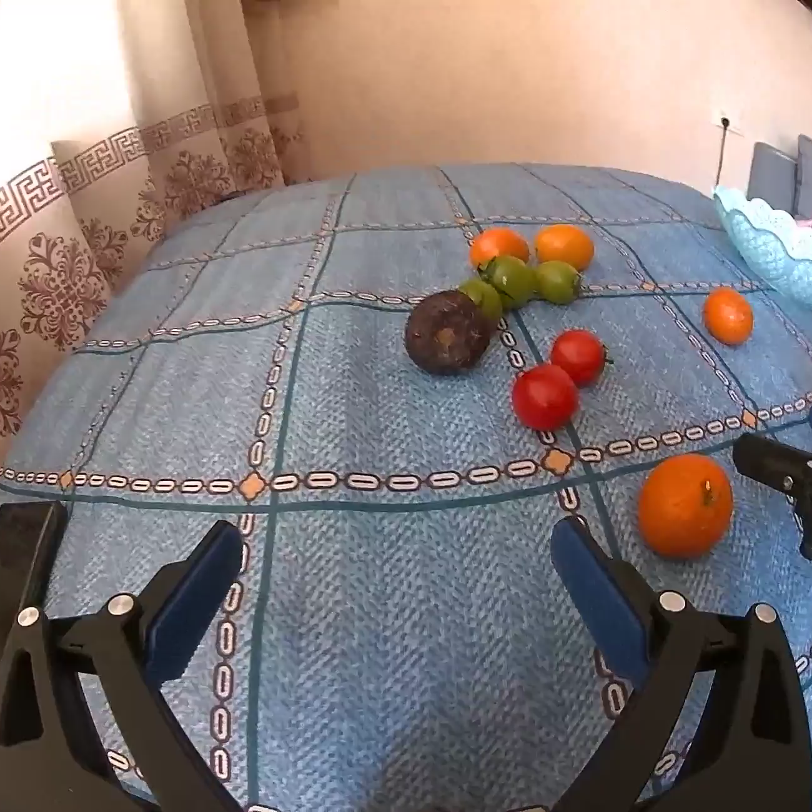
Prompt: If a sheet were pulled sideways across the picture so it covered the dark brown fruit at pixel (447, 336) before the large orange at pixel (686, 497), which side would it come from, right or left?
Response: Left

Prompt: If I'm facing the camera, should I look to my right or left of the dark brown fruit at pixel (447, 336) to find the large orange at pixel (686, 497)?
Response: Left

